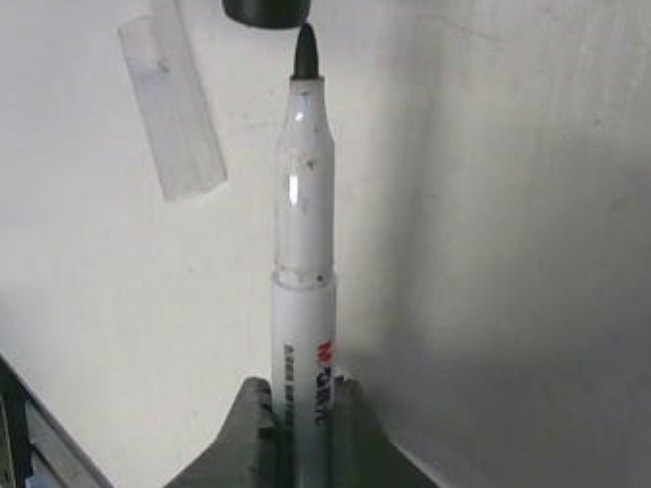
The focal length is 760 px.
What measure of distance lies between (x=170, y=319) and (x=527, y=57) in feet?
0.420

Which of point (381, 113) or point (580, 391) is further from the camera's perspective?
point (381, 113)

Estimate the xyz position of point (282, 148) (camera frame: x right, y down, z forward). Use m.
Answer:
(-0.006, -0.013, 0.103)

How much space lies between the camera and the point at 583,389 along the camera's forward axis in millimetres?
109

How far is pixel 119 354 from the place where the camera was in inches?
9.26

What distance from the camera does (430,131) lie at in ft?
0.400

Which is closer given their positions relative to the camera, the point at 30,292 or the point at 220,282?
the point at 220,282

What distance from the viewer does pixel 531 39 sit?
105 mm

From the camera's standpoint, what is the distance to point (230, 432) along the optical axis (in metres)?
0.111

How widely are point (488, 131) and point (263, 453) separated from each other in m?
0.057

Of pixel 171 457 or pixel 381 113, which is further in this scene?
pixel 171 457

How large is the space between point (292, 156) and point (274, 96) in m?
0.051

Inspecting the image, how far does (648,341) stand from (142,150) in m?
0.136

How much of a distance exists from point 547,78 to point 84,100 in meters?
0.149

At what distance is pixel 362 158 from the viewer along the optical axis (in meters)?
0.135

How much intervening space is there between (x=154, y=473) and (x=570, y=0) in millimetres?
189

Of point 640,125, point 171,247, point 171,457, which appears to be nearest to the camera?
point 640,125

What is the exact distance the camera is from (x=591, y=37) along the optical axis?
0.099m

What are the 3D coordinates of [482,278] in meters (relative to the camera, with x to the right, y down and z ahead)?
(0.025, 0.006, 0.119)

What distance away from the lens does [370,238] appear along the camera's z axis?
0.449 feet

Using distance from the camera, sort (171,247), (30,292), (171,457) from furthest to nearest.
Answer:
(30,292) → (171,457) → (171,247)

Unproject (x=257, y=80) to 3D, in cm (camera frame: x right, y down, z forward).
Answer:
(-1.4, -3.2, 15.3)

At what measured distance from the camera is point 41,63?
0.234 meters
